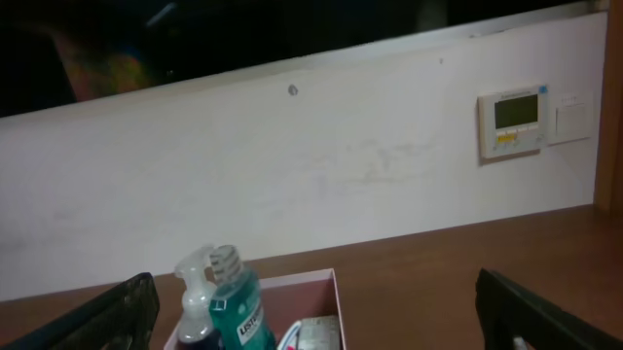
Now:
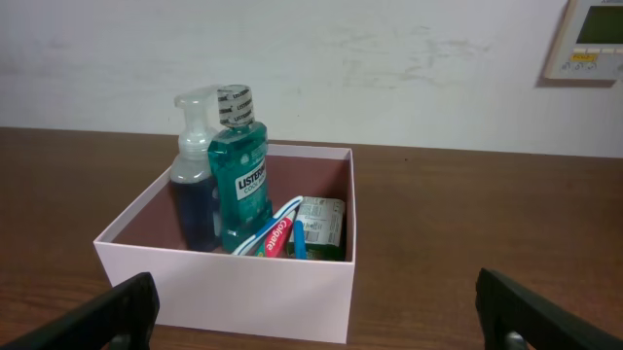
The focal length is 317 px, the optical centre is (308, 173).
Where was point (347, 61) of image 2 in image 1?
[315, 178]
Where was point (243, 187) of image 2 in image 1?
[245, 332]
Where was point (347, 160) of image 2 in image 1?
[331, 279]
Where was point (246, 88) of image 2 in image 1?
[233, 249]
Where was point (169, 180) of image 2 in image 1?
[178, 340]
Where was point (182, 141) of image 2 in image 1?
[185, 302]
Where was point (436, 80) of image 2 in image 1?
[395, 177]
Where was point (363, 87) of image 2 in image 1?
[335, 196]
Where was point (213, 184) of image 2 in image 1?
[217, 334]
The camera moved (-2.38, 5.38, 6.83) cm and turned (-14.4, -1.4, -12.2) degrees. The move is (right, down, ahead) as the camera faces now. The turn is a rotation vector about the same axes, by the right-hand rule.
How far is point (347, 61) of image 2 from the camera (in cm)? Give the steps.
In image 1: (315, 178)
Lens distortion: small
Without the rotation = (315, 178) rotated by (14.4, 1.4, 12.2) degrees = (330, 100)
Parallax in y = 100 - 61 = 39 px
Pixels from centre = 100 - 173 = -73 px
Depth = (focal length * move down - pixels from centre * move ahead) / parallax = (317 * 5.38 - (-73) * 6.83) / 39 = (1705.46 - (-498.59)) / 39 = 2204.05 / 39 = 56.5 cm
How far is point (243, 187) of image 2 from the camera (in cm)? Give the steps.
In image 1: (245, 332)
Lens distortion: small
Without the rotation = (245, 332) rotated by (14.4, 1.4, 12.2) degrees = (236, 228)
Parallax in y = 228 - 187 = 41 px
Pixels from centre = 228 - 173 = 55 px
Depth = (focal length * move down - pixels from centre * move ahead) / parallax = (317 * 5.38 - 55 * 6.83) / 41 = (1705.46 - 375.65) / 41 = 1329.81 / 41 = 32.4 cm
